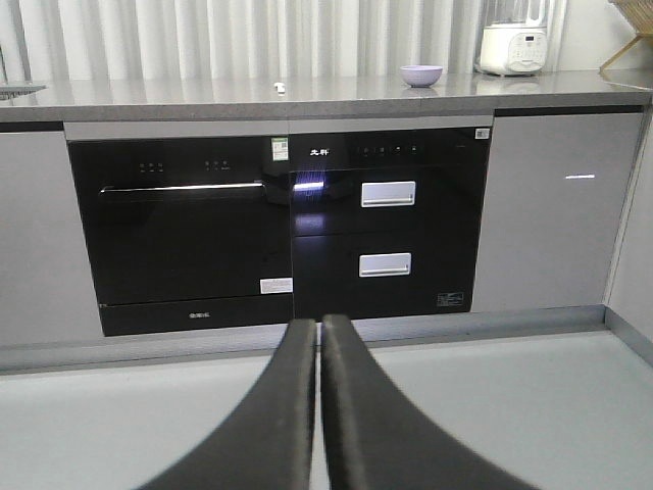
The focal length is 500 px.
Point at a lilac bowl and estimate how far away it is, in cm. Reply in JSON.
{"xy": [420, 75], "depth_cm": 155.3}
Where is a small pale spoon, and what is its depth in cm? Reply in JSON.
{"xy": [280, 86], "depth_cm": 158.6}
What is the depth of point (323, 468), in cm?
123.2
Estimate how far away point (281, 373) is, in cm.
9.1
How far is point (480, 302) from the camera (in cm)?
169.6
